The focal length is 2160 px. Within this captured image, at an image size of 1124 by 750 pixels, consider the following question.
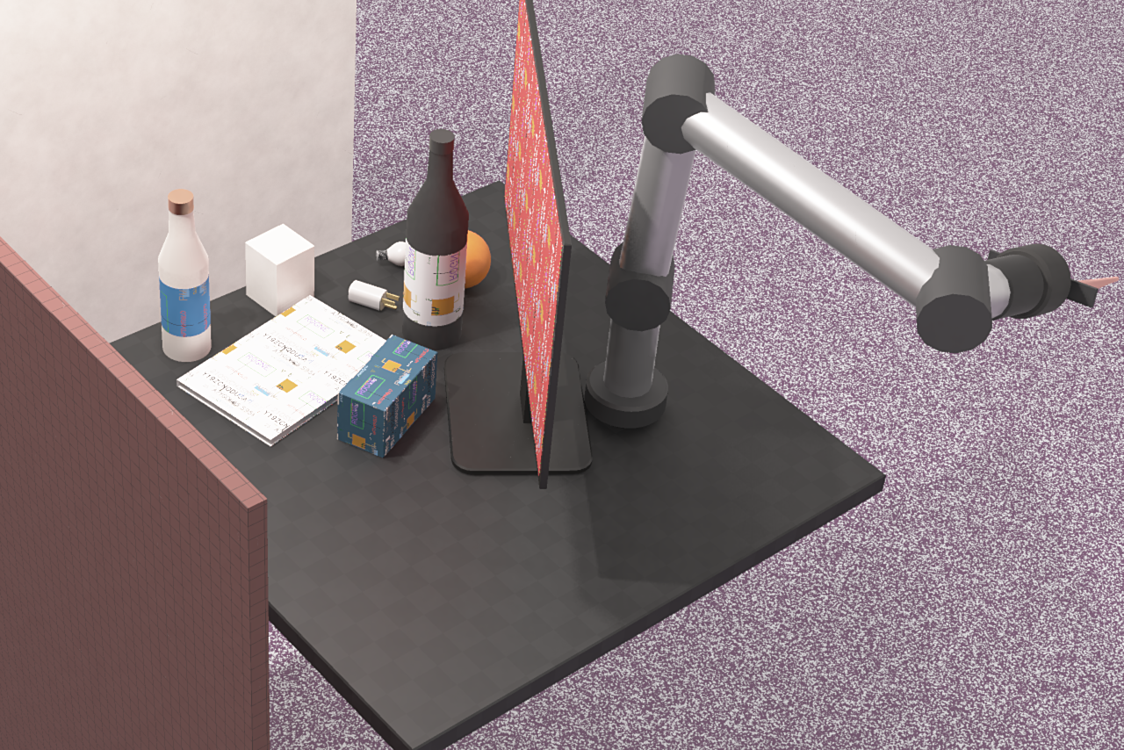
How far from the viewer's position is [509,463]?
101.43 inches

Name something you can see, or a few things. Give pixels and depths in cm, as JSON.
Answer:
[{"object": "box", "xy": [386, 395], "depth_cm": 255.2}, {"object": "charger", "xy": [371, 296], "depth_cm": 277.9}]

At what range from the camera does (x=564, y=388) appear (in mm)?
2689

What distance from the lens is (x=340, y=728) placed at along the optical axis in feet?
11.072

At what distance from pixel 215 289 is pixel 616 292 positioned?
3.208ft

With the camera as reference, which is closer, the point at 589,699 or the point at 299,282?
the point at 299,282

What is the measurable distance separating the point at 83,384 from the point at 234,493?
0.832 ft

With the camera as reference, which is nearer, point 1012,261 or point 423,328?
point 1012,261

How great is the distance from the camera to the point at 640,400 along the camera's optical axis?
2644mm

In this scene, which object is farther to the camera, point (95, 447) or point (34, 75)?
point (34, 75)

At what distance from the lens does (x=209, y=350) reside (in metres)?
2.703

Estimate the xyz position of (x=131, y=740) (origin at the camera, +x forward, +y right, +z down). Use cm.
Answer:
(228.7, -45.6, 38.7)

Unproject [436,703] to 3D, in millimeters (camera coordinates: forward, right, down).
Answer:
(2295, -133, 348)

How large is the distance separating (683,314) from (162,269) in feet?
5.862

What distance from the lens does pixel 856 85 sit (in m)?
4.938

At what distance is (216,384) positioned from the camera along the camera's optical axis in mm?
2641

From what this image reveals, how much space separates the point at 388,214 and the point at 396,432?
187.5 centimetres

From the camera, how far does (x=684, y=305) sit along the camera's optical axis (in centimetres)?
426.5
